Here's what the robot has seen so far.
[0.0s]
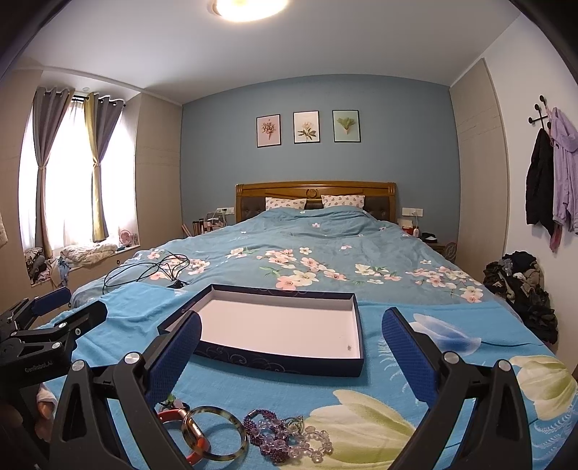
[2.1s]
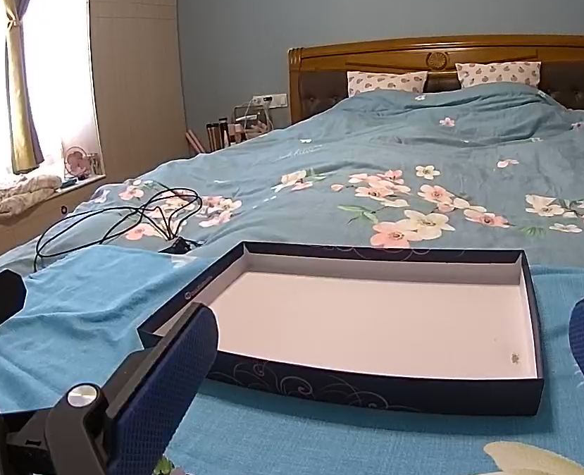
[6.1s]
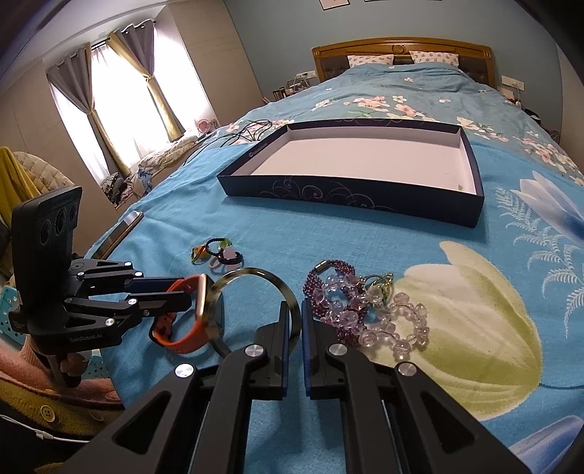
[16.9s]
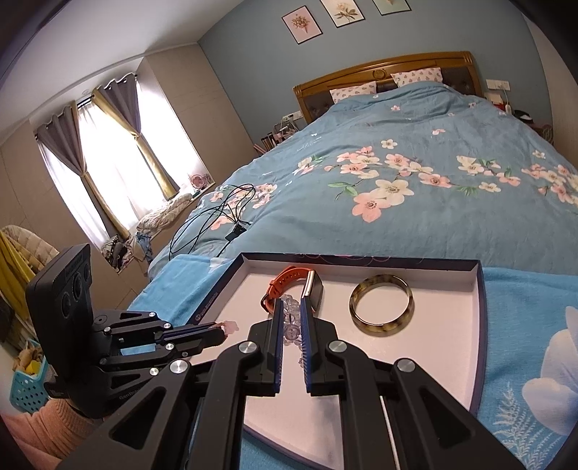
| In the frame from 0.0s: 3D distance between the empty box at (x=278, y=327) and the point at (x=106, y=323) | 348 mm |
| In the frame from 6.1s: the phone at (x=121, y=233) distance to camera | 341 mm |
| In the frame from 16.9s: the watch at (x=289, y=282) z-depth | 269 mm |
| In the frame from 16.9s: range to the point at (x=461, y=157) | 495 mm |
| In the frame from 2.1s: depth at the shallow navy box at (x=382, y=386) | 253 mm |
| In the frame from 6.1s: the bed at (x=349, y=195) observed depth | 191 mm |
